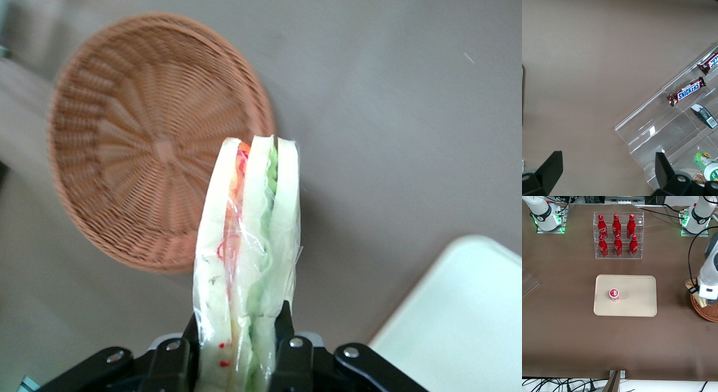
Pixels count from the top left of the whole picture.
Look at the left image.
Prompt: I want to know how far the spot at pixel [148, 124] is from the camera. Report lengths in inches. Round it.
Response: 16 inches

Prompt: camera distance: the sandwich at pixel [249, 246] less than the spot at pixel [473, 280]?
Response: yes

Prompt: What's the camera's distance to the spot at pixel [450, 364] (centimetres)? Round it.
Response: 37 centimetres

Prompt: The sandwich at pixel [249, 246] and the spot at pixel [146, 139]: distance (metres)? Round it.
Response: 0.31 metres

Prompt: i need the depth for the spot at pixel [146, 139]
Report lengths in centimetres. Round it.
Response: 41 centimetres

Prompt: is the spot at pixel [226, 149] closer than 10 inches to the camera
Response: yes

